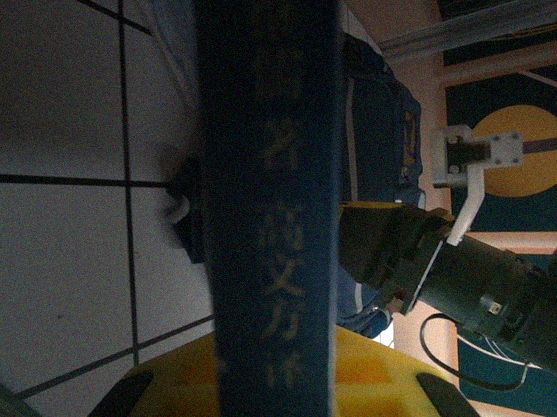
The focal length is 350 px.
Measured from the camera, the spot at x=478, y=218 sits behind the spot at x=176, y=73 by 456 mm.
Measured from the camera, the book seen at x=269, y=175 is 43 mm away.
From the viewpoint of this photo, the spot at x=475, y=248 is 228 mm away.
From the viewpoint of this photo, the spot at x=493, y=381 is 683 mm away.
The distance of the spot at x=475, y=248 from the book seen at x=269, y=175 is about 230 mm.
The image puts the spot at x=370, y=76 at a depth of 352 mm.
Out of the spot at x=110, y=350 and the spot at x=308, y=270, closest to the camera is the spot at x=308, y=270.
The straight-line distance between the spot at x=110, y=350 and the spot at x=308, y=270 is 192 mm.
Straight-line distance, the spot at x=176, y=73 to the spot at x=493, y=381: 804 mm.
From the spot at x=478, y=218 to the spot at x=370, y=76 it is 487 mm.
